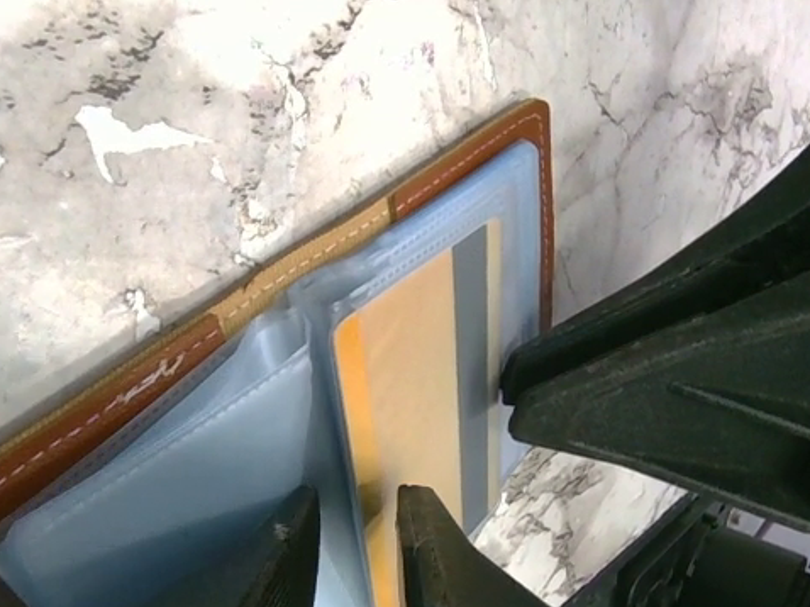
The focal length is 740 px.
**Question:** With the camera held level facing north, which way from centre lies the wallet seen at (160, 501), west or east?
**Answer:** west

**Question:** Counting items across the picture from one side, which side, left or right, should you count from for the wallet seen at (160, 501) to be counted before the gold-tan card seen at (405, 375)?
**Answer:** left

